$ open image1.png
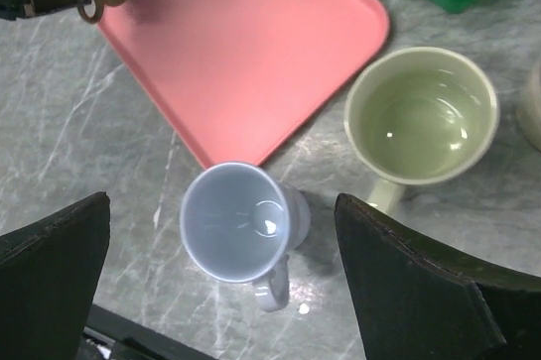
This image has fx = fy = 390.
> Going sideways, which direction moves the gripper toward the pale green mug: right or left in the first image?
Right
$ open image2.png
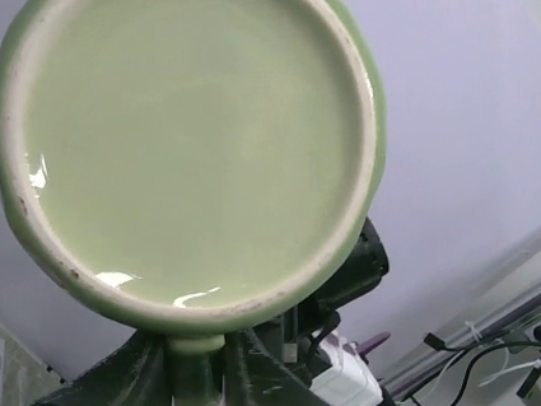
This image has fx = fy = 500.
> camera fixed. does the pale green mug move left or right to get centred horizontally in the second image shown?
Right
